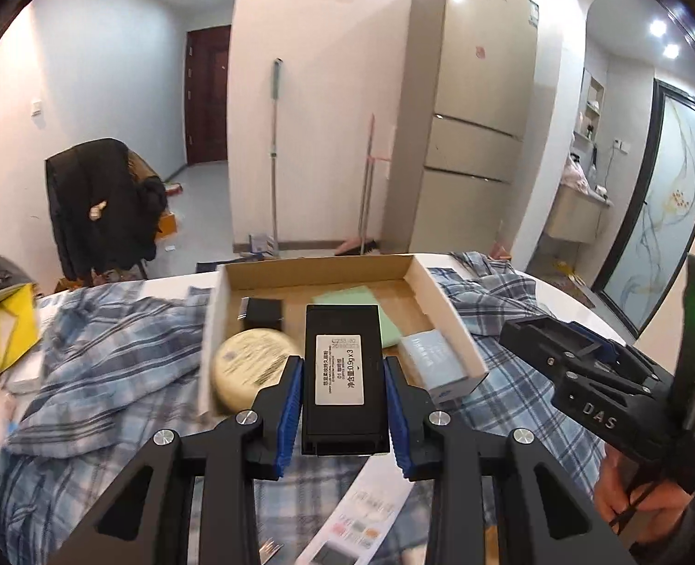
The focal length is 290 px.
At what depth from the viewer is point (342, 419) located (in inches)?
3.63

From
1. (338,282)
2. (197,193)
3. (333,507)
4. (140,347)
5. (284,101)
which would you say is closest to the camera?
(333,507)

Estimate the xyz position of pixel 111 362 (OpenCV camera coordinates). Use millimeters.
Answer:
(-226, 75, 194)

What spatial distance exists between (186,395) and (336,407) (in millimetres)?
188

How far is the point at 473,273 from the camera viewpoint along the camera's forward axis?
42.4 cm

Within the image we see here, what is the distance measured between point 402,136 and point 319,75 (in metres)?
0.557

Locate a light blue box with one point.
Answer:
[430,358]

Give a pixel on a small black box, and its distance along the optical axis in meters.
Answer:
(262, 314), 0.259 meters

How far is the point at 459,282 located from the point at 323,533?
1.101ft

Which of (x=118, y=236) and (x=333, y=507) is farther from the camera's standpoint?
(x=118, y=236)

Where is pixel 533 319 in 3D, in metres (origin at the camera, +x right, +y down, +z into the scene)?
(0.156, 0.030, 0.200)

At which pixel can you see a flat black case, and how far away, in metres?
(343, 381), 0.101 metres

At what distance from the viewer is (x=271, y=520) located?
140mm

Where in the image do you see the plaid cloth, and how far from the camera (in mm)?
(112, 348), 206 mm

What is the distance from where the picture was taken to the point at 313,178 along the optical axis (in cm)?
152.8

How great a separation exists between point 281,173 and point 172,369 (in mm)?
1448

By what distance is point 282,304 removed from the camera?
274 mm

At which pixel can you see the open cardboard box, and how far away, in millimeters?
(315, 267), 329 millimeters

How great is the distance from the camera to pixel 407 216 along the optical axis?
1.379 metres

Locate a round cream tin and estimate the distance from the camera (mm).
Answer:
(253, 371), 190 mm

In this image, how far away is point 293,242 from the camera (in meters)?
1.754

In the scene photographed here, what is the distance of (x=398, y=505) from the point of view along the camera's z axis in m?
0.149

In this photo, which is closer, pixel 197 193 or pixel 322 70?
pixel 322 70
